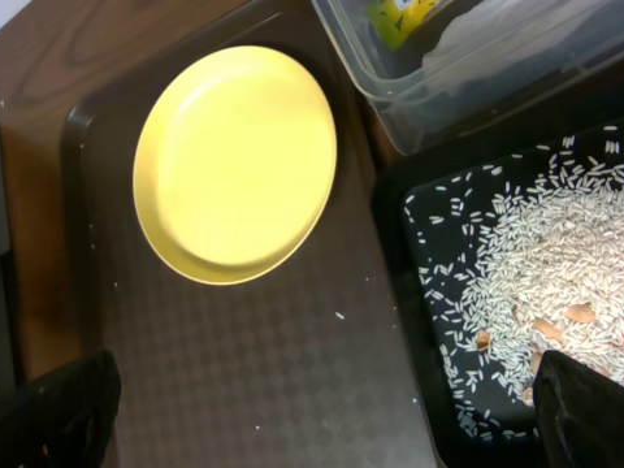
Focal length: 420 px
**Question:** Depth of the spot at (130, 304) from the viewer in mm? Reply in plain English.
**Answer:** In this image, the depth of the spot at (130, 304) is roughly 374 millimetres.

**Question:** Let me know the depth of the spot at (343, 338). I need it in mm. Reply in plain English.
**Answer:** From the viewpoint of this photo, the spot at (343, 338) is 290 millimetres away.

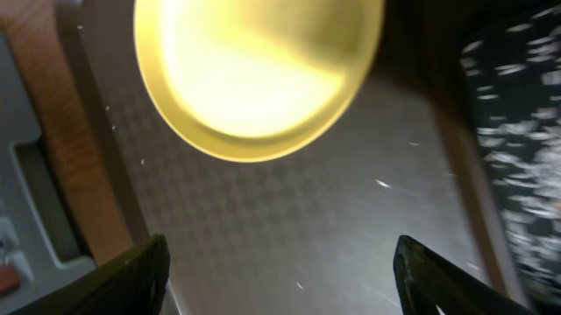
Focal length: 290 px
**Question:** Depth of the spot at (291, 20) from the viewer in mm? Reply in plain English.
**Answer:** In this image, the depth of the spot at (291, 20) is roughly 189 millimetres.

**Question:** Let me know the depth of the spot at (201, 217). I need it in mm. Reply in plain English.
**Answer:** From the viewpoint of this photo, the spot at (201, 217) is 255 millimetres away.

